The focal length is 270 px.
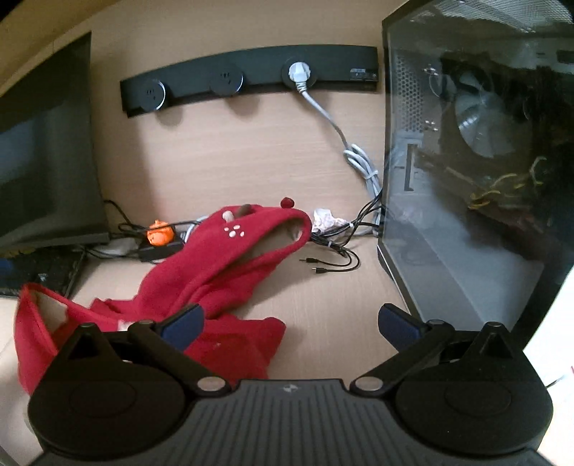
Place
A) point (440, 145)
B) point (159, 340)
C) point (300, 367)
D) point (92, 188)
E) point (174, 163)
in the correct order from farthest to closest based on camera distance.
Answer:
point (174, 163) > point (92, 188) > point (300, 367) > point (440, 145) > point (159, 340)

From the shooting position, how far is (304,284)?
0.437 m

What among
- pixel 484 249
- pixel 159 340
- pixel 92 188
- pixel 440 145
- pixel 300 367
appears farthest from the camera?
pixel 92 188

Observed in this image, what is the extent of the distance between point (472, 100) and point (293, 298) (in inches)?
14.14

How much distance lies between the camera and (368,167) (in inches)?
17.50

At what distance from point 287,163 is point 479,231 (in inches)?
14.50

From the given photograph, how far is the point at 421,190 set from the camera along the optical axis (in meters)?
0.302

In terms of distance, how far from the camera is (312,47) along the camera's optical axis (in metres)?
0.344

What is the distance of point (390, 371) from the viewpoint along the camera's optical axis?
0.064 metres

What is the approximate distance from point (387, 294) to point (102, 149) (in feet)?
2.137

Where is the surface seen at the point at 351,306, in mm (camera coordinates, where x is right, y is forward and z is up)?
(93, 388, -78)

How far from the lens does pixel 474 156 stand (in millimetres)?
191

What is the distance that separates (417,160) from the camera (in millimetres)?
300

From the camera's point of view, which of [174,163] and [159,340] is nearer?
[159,340]

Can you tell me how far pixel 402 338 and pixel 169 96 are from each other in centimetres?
51.5

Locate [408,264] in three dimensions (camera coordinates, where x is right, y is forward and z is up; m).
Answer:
(0.172, 0.358, -0.014)

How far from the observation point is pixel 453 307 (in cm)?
23.6

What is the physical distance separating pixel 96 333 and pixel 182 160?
0.485m

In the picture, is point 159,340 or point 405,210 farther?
point 405,210

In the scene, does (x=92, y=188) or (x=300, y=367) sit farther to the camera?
(x=92, y=188)

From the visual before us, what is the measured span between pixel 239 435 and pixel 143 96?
1.796ft

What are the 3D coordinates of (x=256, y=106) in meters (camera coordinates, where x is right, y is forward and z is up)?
(-0.060, 0.424, 0.268)

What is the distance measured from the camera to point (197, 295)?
346 millimetres
